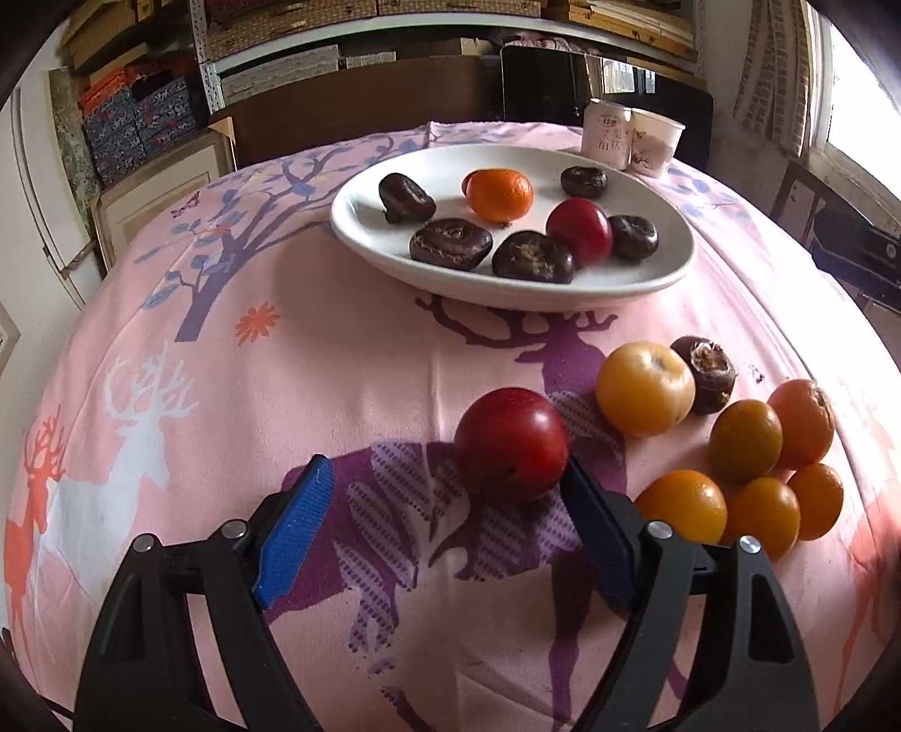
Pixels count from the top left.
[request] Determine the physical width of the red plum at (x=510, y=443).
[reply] I'd put it at 3.6 cm.
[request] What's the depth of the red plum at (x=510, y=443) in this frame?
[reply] Roughly 9.6 cm.
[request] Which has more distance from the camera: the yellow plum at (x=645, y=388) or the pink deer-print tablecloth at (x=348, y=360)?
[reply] Looks like the pink deer-print tablecloth.
